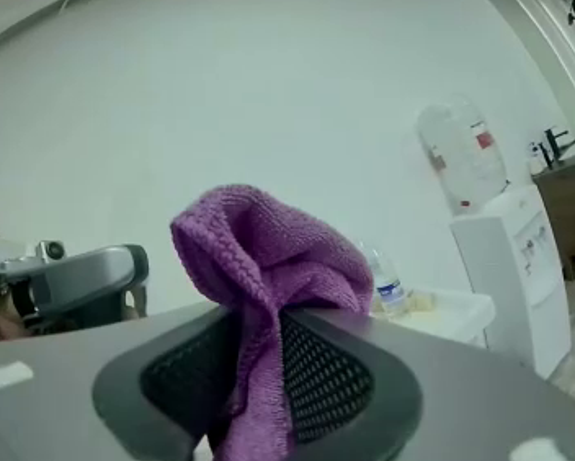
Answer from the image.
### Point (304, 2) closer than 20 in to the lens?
no

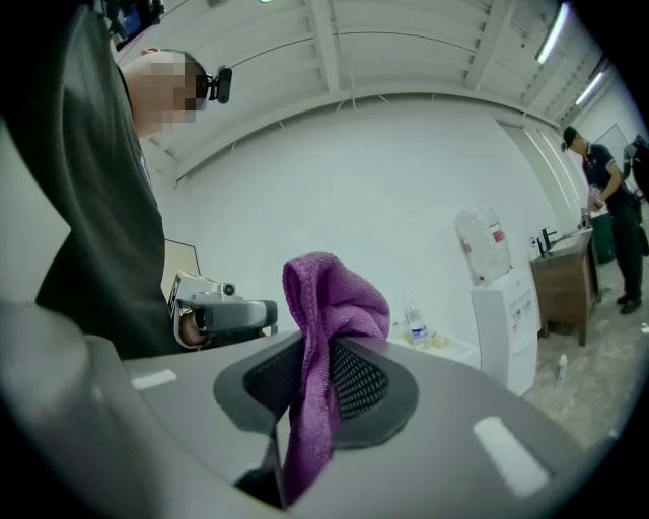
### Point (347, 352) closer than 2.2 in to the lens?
no

